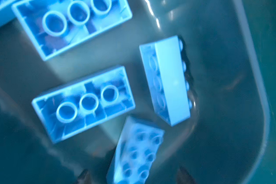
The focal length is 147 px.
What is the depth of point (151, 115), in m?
0.15
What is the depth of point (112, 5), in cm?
10.3
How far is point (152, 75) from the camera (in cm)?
12.2
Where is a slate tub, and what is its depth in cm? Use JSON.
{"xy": [260, 107], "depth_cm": 10.5}
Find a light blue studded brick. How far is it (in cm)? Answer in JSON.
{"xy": [136, 157], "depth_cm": 12.7}
